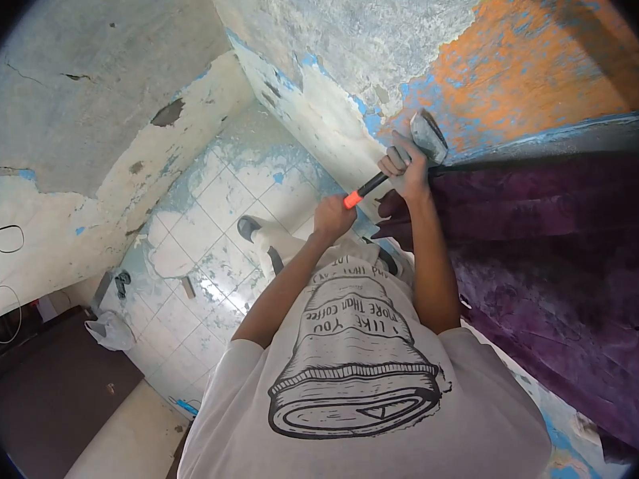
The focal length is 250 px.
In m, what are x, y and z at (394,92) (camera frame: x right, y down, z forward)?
(0.130, -0.257, 0.360)

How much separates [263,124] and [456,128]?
1.34 metres

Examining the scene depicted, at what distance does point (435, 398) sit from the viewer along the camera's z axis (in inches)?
7.34

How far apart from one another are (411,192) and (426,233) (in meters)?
0.08

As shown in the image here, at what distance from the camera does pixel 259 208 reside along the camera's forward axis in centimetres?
151.1

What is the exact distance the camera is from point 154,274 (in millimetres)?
1476

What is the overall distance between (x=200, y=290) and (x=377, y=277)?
56.06 inches

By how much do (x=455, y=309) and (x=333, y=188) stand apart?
1.23 metres

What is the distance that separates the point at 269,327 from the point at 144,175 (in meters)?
1.19

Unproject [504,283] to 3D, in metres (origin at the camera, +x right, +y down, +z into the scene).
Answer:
(0.459, 0.105, 0.478)

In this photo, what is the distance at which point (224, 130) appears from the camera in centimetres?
139.3

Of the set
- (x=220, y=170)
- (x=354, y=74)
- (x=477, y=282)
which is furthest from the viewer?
(x=220, y=170)

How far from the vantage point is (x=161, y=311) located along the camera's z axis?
1.49 m

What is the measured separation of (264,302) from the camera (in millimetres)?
424

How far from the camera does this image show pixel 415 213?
42.4 centimetres

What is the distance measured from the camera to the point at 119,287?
1445 mm

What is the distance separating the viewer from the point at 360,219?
1.51 meters

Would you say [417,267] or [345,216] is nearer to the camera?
[417,267]

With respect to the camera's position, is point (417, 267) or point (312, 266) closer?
point (417, 267)

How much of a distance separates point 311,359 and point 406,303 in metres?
0.21

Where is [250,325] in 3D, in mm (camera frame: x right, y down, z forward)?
(-120, 149, 398)

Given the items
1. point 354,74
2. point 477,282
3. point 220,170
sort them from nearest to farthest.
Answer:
point 354,74
point 477,282
point 220,170
